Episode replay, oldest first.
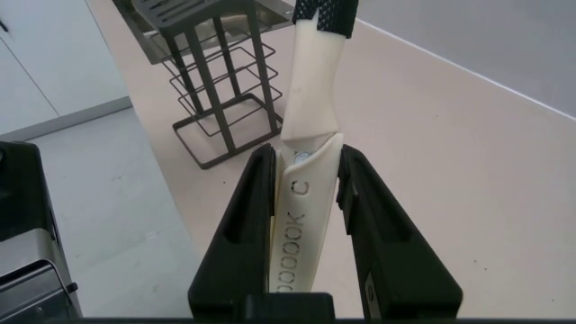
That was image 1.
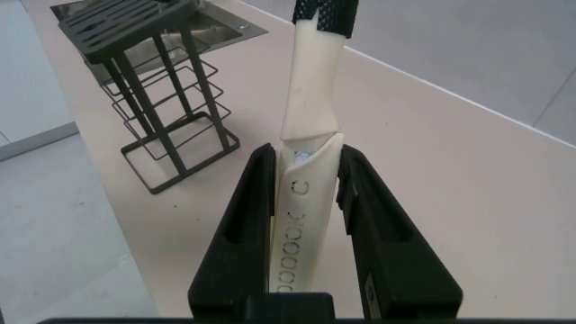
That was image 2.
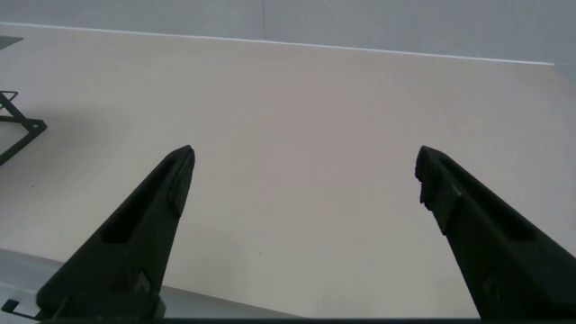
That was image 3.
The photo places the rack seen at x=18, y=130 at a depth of 44 cm.
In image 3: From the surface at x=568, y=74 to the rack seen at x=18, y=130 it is 101 cm.
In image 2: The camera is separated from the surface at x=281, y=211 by 12 cm.
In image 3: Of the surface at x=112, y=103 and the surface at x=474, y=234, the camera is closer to the surface at x=474, y=234.
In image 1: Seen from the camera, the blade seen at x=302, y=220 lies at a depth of 12 cm.
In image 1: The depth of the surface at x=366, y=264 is 8 cm.
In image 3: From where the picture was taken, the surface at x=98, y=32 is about 71 cm away.
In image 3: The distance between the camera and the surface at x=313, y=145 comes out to 42 cm.
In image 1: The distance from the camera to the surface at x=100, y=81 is 164 cm.
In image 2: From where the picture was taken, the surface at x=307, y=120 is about 10 cm away.
